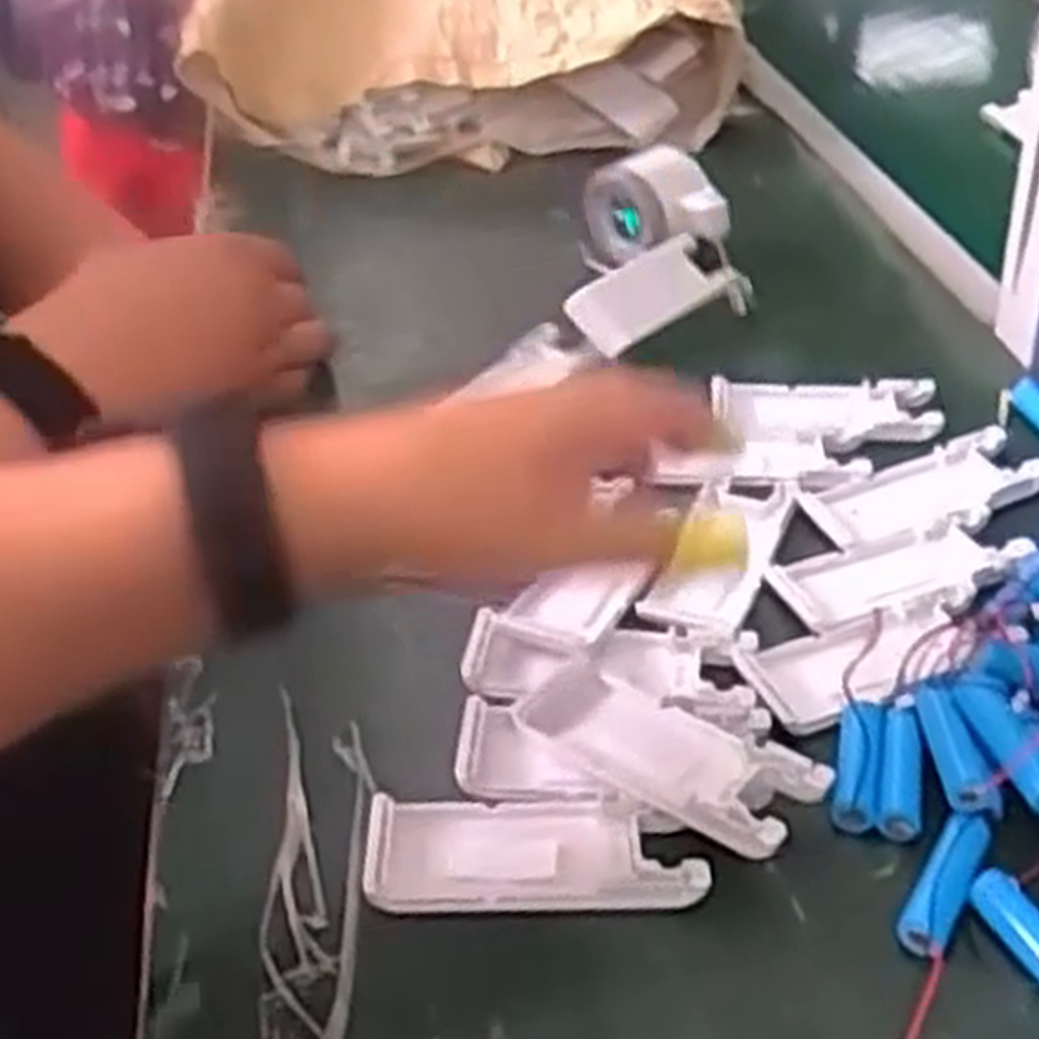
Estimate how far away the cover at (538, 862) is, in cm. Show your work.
Edge pixels: (362, 853), (712, 871)
True size ≈ 11.2 cm
Apparent size = √((712 − 362)² + (871 − 853)²) = 350 px
Focal length ≈ 1410 px
Depth = focal length × true size ÷ apparent size = 1410 × 11.2 ÷ 350 = 45.1 cm
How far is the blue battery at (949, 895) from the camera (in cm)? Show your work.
Edge pixels: (976, 813), (913, 957)
True size ≈ 4.8 cm
Apparent size = √((976 − 913)² + (957 − 813)²) = 157 px
Depth = focal length × true size ÷ apparent size = 1410 × 4.8 ÷ 157 = 43.1 cm
